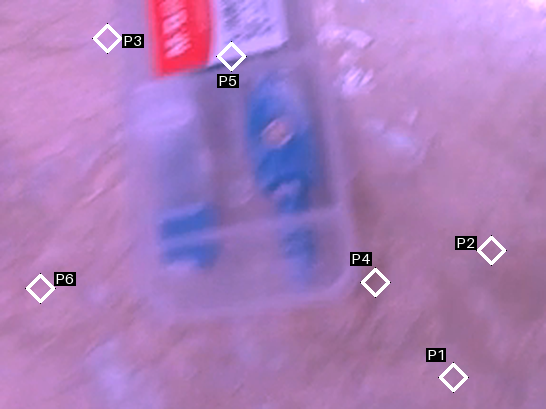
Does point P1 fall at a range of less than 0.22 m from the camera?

Yes

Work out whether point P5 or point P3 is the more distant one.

point P3

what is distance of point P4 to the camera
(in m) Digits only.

0.146

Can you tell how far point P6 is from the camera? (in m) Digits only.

0.164

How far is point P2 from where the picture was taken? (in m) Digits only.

0.142

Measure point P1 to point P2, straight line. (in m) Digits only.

0.024

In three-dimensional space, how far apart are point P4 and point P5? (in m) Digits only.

0.052

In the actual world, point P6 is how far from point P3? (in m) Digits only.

0.060

